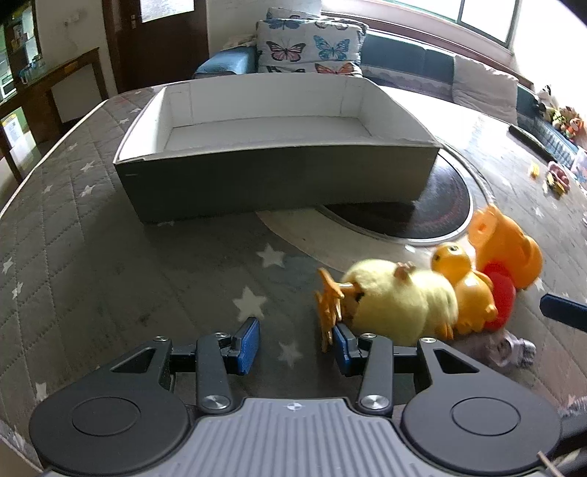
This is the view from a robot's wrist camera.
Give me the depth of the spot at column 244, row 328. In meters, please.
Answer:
about 0.128 meters
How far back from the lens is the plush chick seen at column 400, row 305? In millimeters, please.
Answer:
about 130 millimeters
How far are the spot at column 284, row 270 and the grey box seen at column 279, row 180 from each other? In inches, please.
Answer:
about 2.8 inches
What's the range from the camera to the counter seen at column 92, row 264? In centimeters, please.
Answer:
about 19.1 centimeters
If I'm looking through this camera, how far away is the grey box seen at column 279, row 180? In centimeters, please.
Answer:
about 20.6 centimeters
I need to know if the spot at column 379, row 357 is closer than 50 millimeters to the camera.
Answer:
nope
